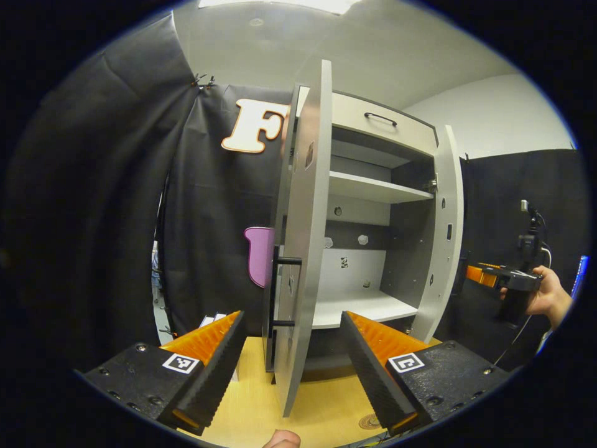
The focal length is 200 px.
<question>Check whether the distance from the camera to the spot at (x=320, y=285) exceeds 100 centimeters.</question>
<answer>nope</answer>
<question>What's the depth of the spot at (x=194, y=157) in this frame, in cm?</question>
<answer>68.8 centimeters</answer>
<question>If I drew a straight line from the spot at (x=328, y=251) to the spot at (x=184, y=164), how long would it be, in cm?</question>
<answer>68.4 centimeters</answer>
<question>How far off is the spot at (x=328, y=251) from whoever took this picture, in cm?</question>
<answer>73.0 centimeters</answer>
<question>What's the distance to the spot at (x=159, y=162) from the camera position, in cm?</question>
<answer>55.9 centimeters</answer>
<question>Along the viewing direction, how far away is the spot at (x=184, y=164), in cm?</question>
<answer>66.3 centimeters</answer>
